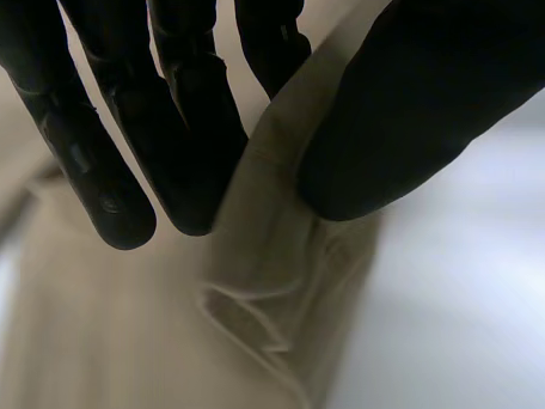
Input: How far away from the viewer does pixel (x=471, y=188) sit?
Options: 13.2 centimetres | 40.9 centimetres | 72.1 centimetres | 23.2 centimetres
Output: 23.2 centimetres
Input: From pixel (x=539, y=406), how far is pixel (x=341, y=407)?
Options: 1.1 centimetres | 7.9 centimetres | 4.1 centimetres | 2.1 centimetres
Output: 7.9 centimetres
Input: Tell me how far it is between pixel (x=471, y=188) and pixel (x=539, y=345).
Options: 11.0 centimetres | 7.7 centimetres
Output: 7.7 centimetres
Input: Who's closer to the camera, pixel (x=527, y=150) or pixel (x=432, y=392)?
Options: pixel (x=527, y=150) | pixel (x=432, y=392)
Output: pixel (x=432, y=392)
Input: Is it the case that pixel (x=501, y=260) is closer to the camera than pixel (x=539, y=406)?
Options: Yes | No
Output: No
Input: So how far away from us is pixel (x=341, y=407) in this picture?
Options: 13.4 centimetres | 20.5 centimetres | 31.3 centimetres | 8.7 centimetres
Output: 20.5 centimetres
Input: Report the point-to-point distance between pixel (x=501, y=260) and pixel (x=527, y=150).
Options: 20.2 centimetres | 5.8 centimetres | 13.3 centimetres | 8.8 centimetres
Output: 5.8 centimetres
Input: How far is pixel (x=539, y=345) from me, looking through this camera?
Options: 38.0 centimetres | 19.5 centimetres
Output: 19.5 centimetres
